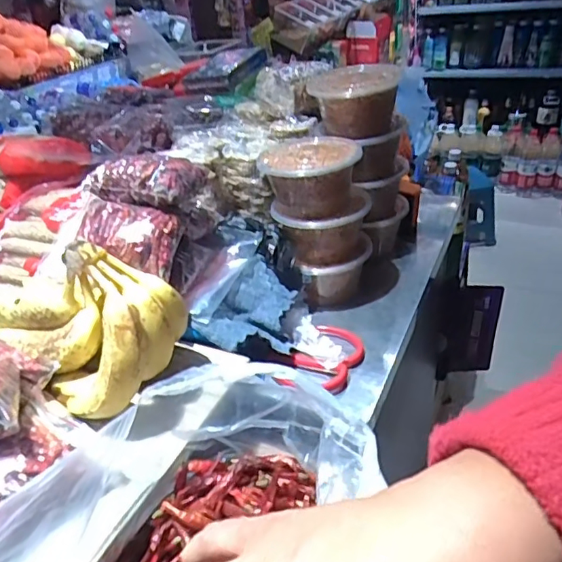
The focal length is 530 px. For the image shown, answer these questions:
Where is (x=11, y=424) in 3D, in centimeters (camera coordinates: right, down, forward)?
(-17.4, 9.3, 34.0)

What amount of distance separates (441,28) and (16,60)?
1868mm

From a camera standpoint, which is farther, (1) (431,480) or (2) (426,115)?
(2) (426,115)

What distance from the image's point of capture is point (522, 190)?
239.2cm

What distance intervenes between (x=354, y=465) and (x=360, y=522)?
0.10m

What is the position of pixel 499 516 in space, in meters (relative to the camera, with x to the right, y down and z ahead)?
(0.085, 0.091, 0.203)

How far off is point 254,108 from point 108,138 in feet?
0.81

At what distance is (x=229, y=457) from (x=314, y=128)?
0.42 metres

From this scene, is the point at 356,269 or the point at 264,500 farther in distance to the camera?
the point at 356,269

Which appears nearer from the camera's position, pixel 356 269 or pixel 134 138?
pixel 356 269

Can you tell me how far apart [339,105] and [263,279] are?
214mm

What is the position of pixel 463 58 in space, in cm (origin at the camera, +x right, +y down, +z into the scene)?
(88.2, -107.9, 254.7)

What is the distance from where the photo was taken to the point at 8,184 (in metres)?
0.74

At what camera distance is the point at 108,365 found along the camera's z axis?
0.38 m

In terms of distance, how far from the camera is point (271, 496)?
1.203 ft

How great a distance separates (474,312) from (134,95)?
0.74 metres

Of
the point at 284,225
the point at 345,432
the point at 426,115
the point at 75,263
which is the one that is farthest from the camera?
the point at 426,115

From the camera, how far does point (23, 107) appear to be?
1908mm

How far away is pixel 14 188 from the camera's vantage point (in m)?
0.74

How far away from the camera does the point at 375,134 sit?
0.62 m

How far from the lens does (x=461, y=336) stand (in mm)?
1005

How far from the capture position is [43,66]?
2227mm

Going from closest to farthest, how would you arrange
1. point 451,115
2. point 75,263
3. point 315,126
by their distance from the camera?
point 75,263, point 315,126, point 451,115
